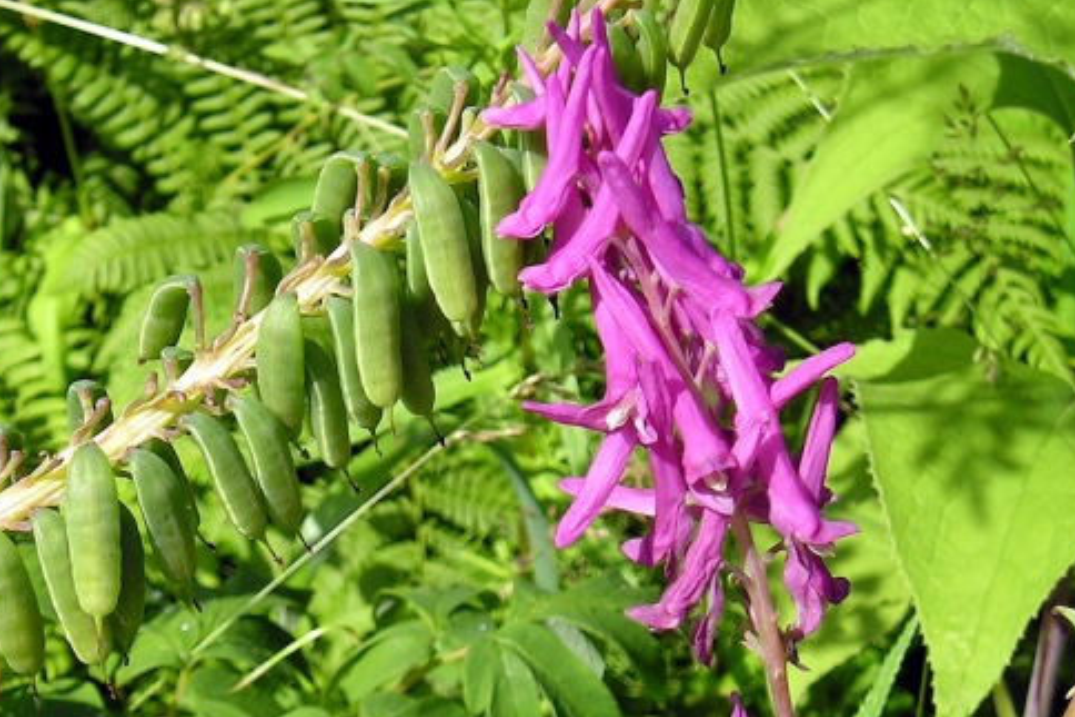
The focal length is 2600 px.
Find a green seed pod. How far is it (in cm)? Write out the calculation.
Location: (94, 529)
Opposite edges: (87, 445), (98, 620)
Size in pixels = sqrt((98 - 87)^2 + (620 - 445)^2) = 175 px
Actual size ≈ 1.8 cm
Distance from the camera = focal length * actual size / size in pixels = 2600 * 1.8 / 175 = 26.7 cm
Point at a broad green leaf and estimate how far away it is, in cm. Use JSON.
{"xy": [993, 505], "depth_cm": 39.7}
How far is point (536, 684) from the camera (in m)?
0.397
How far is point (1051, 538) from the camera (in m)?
0.389
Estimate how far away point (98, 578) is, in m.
0.268
